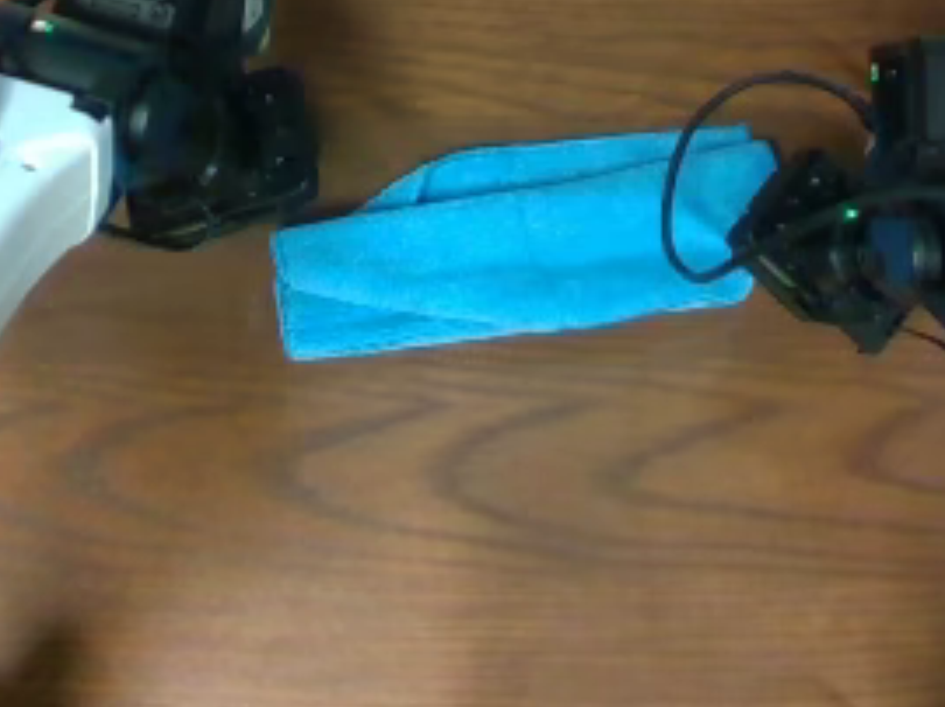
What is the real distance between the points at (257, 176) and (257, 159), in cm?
0.8
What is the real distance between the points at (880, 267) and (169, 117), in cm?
35.3
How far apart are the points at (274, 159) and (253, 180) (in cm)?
1.5
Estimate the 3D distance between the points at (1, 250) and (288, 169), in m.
0.241
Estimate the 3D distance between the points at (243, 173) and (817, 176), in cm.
30.3
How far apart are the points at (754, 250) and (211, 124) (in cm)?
29.5
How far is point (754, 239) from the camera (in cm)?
82.6
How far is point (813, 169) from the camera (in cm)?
83.7
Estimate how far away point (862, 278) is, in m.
0.788
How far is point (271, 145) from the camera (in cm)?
76.3
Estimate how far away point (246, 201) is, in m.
0.764
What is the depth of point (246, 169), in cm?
75.6
